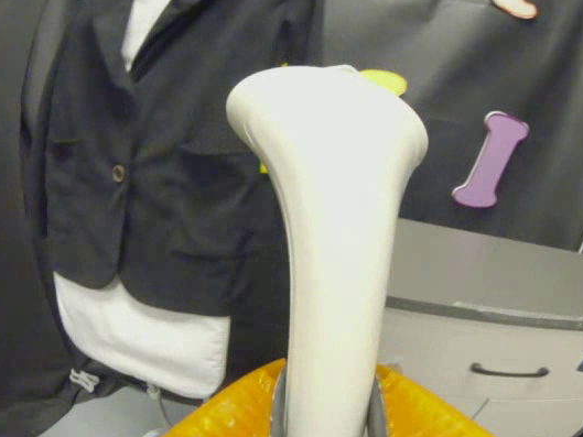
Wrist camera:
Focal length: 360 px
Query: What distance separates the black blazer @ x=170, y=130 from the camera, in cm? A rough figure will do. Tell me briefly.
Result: The camera sees the black blazer @ x=170, y=130 at a depth of 43 centimetres.
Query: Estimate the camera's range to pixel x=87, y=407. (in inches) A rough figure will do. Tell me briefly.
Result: Pixel x=87, y=407 has a depth from the camera of 44 inches.
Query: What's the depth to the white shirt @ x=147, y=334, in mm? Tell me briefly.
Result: The white shirt @ x=147, y=334 appears at a camera distance of 474 millimetres.
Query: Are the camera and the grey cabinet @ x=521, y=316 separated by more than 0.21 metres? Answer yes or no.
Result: yes
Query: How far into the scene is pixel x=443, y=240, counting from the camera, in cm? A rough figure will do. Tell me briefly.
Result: Pixel x=443, y=240 sits 56 centimetres from the camera.
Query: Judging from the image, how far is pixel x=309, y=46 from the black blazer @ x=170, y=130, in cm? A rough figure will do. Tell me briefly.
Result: A straight line from pixel x=309, y=46 to the black blazer @ x=170, y=130 would be 22 centimetres long.
